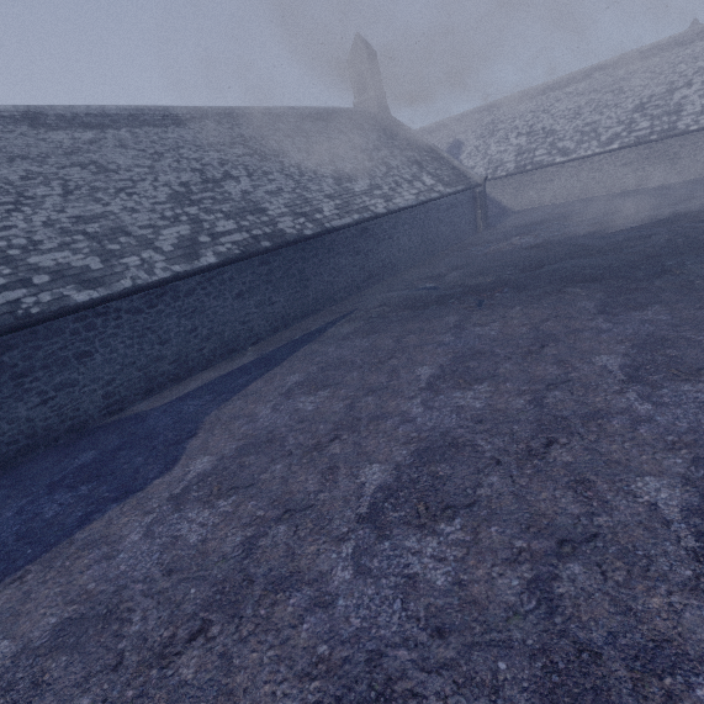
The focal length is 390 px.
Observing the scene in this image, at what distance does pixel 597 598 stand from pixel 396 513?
2.17 metres

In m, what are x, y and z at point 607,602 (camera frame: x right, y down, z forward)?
(2.17, 2.12, 3.20)

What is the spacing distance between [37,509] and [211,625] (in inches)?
198

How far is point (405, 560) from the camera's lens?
13.4 feet

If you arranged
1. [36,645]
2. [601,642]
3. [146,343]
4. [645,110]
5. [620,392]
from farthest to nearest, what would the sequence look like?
[645,110] > [146,343] > [620,392] > [36,645] > [601,642]

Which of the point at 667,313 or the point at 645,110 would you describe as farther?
the point at 645,110

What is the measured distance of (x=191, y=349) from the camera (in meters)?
11.9

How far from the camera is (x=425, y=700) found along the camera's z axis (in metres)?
2.89

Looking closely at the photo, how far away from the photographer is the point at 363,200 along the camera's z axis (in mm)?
18229

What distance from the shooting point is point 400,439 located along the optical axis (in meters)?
6.20

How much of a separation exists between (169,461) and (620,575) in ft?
23.1

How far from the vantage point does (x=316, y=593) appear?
4.00 meters

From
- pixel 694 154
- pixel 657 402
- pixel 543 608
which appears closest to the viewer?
pixel 543 608

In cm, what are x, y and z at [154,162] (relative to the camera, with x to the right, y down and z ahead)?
(-709, -683, 1474)

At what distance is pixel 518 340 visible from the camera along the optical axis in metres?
8.58

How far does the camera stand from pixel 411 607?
3604 mm

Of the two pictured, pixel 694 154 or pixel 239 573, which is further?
pixel 694 154

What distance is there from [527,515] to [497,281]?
10694mm

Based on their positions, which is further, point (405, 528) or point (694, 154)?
point (694, 154)

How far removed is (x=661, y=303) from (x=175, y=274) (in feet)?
39.8

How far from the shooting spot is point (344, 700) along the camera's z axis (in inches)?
119

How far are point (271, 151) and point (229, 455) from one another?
15.7 m

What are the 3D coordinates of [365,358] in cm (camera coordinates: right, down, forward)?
(36, 17, 987)
